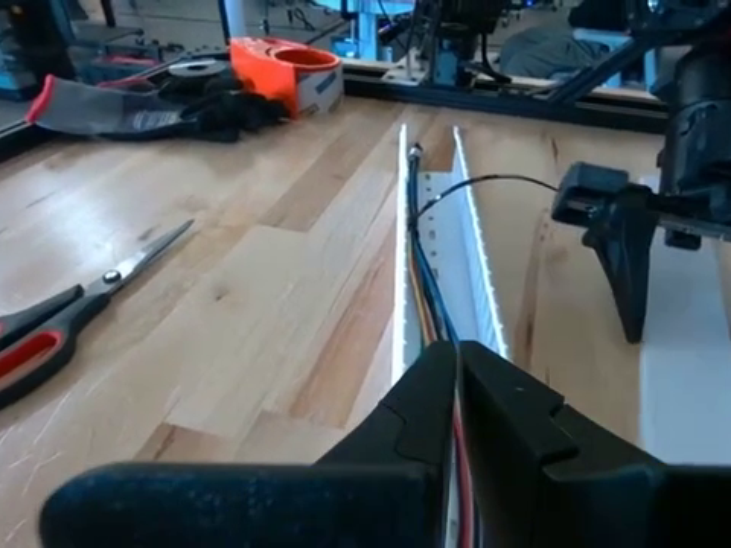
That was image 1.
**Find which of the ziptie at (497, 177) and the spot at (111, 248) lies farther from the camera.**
ziptie at (497, 177)

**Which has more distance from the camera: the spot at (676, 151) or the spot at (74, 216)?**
spot at (74, 216)

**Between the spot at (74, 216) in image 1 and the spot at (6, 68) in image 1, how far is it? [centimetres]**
399.9

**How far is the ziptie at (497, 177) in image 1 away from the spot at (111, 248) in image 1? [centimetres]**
33.1

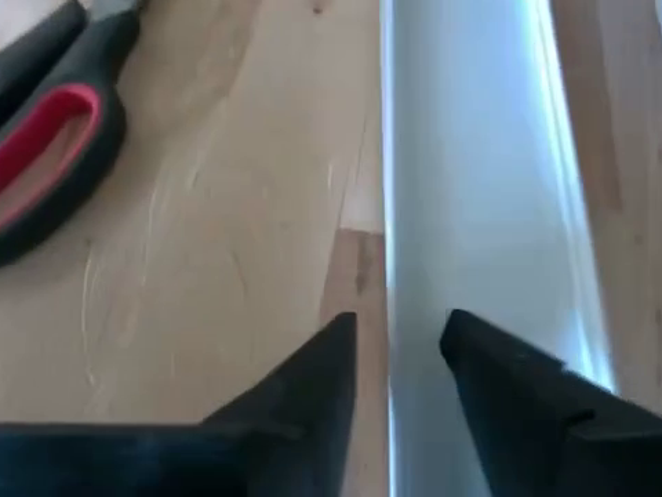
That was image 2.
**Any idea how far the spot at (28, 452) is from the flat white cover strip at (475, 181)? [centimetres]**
10.7

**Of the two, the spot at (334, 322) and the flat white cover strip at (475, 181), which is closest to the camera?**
spot at (334, 322)

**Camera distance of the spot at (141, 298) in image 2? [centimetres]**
11.1

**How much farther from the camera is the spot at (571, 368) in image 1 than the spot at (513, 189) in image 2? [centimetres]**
15.5

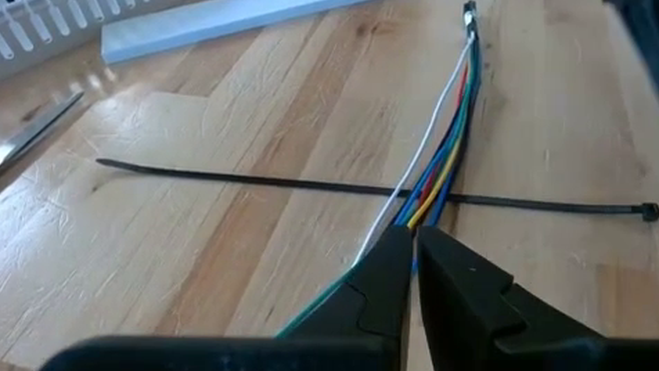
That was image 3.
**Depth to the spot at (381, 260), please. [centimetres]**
8.3

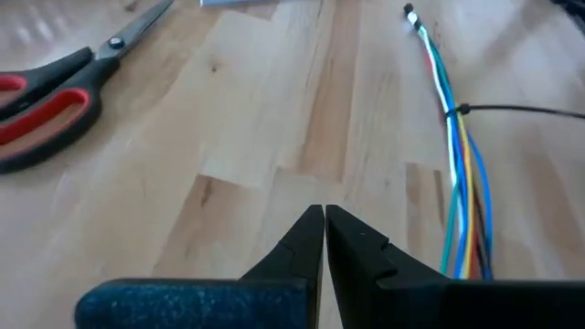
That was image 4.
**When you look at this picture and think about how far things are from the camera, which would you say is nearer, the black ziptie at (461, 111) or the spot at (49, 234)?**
spot at (49, 234)

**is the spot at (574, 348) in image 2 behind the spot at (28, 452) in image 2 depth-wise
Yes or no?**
yes

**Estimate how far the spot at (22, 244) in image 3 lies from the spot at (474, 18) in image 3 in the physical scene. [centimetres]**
32.7

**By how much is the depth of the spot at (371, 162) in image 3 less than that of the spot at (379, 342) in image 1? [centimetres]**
4.3

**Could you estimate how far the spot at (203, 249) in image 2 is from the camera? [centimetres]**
11.5

